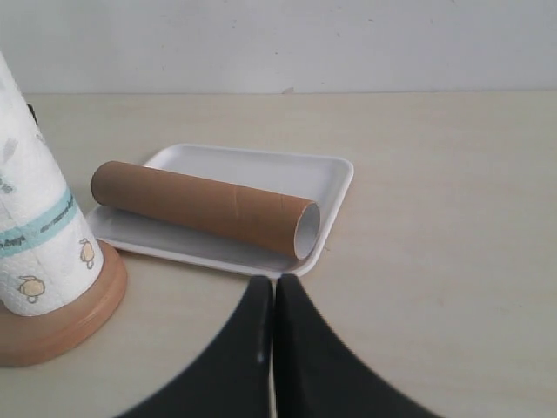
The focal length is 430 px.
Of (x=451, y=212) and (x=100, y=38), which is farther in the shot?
(x=100, y=38)

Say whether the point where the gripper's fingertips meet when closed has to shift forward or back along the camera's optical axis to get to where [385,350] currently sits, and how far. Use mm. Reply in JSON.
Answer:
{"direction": "forward", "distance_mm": 185}

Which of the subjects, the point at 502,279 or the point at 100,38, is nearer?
the point at 502,279

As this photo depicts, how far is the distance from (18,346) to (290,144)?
371 millimetres

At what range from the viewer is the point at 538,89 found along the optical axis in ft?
1.961

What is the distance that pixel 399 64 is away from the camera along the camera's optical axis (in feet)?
2.078

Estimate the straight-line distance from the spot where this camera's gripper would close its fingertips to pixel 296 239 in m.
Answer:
0.234

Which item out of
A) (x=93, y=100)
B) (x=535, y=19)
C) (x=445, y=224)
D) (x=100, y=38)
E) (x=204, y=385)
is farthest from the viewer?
(x=93, y=100)

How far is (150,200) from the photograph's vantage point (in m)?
0.418

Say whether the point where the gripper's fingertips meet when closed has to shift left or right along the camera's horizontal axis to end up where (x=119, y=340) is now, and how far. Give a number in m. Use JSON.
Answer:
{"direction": "left", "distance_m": 0.125}

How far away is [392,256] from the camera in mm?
379

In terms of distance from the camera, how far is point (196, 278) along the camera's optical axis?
390 millimetres

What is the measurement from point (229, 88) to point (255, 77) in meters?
0.056

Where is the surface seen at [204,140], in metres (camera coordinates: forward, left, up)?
(0.617, 0.104, 0.072)

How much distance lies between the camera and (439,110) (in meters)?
0.596

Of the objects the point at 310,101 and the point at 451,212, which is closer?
the point at 451,212

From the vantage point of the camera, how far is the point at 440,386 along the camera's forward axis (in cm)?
28.0

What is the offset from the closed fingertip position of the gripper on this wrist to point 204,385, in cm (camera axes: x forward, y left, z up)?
(-5.3, 1.1, 0.2)

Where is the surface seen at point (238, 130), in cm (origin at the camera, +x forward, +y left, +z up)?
(63.1, 5.8, 8.9)

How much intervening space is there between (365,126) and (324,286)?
11.46 inches

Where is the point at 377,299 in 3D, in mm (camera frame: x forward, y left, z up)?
(343, -80, -86)

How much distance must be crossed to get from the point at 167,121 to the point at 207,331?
1.429 feet

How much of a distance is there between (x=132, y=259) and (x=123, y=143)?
278 mm

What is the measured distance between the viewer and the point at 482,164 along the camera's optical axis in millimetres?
475

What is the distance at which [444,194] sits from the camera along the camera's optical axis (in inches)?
17.37

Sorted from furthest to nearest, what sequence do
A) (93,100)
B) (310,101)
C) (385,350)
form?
(93,100)
(310,101)
(385,350)
